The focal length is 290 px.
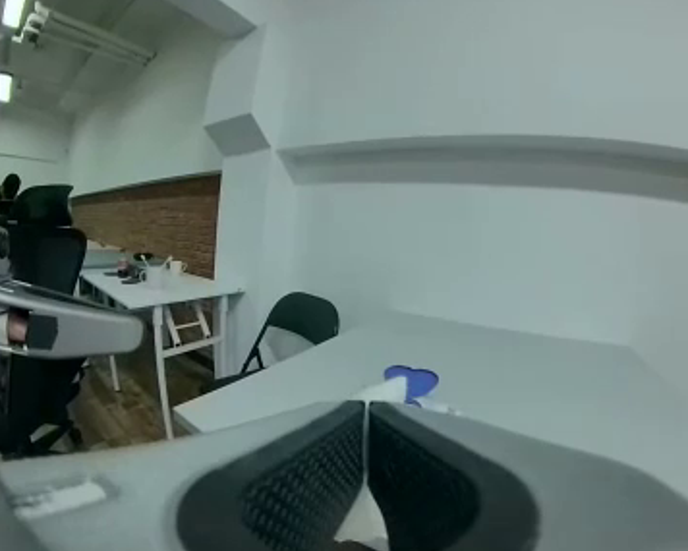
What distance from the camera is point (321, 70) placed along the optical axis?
1.18 m

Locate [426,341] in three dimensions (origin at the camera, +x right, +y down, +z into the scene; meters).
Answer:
(0.257, 0.210, 0.890)

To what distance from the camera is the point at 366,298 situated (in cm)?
132.1

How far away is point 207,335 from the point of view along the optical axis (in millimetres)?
1354

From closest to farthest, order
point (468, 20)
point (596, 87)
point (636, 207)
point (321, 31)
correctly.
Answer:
point (596, 87), point (636, 207), point (468, 20), point (321, 31)

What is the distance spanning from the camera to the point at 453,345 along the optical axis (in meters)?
0.85

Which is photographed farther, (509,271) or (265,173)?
(265,173)

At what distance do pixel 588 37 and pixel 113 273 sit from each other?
247.9 cm

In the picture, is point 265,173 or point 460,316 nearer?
point 460,316

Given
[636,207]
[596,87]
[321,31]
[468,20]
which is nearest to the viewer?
[596,87]

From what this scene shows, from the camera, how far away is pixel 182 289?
133.3cm

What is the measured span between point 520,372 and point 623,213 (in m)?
0.71

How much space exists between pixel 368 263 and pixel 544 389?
874mm

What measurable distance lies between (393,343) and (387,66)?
107.5 centimetres

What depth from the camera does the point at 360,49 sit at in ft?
3.53

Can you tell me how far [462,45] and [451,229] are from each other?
0.73 meters

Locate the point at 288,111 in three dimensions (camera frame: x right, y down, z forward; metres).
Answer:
(-0.280, -0.794, 1.292)

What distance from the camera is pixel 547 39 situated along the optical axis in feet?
2.31

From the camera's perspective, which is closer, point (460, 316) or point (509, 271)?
point (509, 271)

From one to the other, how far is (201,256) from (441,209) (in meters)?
1.68

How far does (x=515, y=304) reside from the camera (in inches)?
39.16

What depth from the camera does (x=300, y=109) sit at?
1.25 meters

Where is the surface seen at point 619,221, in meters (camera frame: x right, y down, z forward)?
(0.970, -0.179, 0.766)
